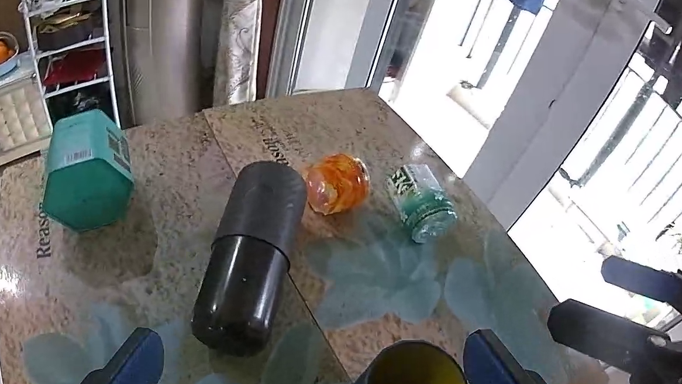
Q1. If the picture were gradually cropped from its right side, which of the green bottle at (425, 208) or the black flask would survive longer?
Options: the green bottle | the black flask
A1. the black flask

Q2. To move the teal hexagonal box at (90, 184) farther from the frame's centre, would a right or left pan of the camera help?
Options: right | left
A2. right

Q3. In a horizontally flipped copy of this photo, which side would the green bottle at (425, 208) be on compared with the black flask, left or right?
Options: right | left
A3. left

